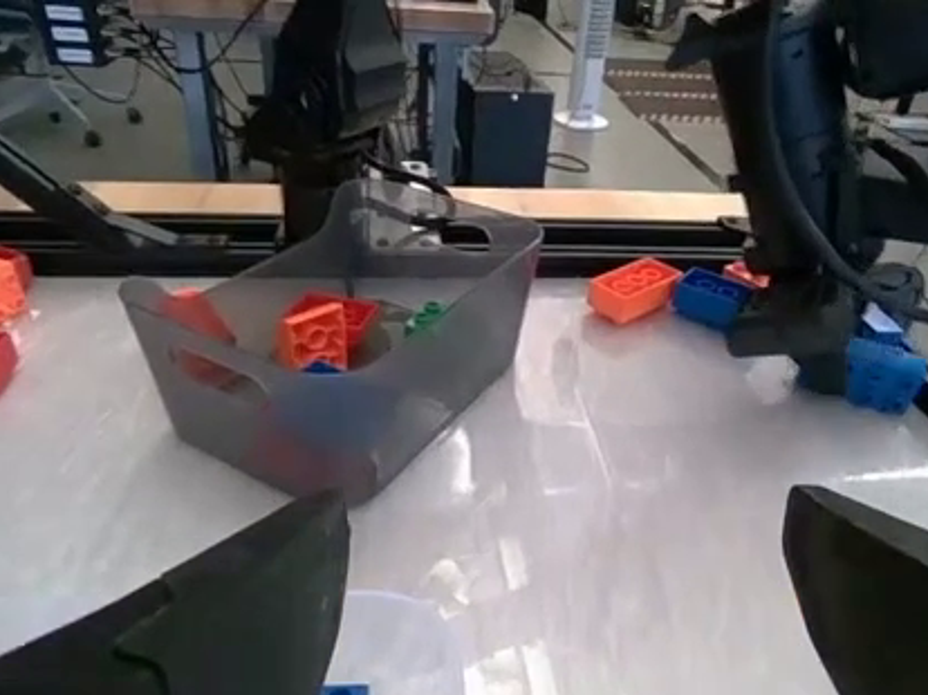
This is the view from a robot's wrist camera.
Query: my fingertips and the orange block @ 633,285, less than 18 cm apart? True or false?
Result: false
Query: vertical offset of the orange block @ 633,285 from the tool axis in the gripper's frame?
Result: down 4.3 cm
